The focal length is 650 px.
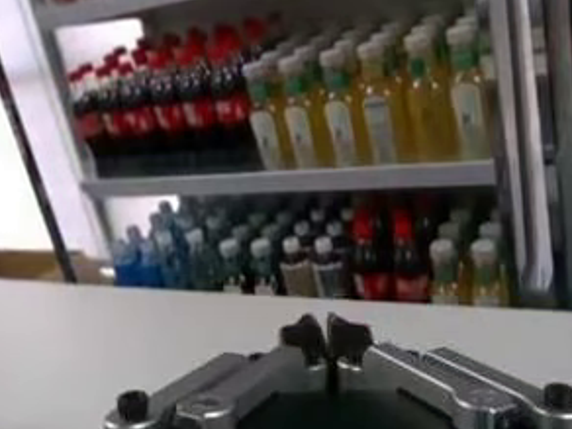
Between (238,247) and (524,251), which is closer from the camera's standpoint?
(524,251)

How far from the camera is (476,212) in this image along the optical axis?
1.167m

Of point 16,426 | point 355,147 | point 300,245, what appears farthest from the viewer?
point 300,245

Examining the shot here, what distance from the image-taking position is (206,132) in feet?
3.996

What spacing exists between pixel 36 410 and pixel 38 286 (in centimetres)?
24.5

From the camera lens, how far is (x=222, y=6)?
4.757 ft

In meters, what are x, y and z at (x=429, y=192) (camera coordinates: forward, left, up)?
(1.211, -0.270, 0.041)

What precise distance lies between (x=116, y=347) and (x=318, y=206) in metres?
0.826

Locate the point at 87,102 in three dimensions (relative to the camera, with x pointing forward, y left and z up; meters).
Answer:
(1.330, 0.404, 0.228)

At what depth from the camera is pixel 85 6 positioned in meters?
1.236

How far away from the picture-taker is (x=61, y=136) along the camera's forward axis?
2363 millimetres

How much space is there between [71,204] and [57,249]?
117.1 centimetres

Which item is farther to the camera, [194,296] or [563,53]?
[563,53]

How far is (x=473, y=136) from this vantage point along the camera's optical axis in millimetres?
973

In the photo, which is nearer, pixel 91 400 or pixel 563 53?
pixel 91 400

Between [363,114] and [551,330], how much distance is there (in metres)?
0.668

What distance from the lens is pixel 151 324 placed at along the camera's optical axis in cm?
59.4

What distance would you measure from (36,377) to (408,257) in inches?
26.83

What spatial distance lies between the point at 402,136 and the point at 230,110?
32.2 cm

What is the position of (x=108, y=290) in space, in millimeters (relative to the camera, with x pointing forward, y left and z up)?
(684, 183, -79)

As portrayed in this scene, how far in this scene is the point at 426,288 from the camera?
3.621 ft

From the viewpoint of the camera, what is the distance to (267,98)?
1137 millimetres

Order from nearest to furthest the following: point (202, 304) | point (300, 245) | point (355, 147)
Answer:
point (202, 304) < point (355, 147) < point (300, 245)
